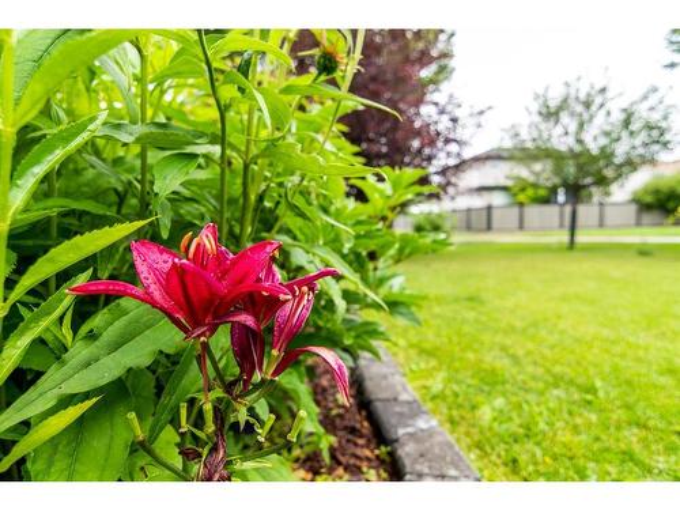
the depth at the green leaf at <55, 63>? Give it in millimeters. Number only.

486

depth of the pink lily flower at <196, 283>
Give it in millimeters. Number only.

516

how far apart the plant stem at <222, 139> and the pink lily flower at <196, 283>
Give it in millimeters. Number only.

172

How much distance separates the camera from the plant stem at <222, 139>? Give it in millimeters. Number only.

649

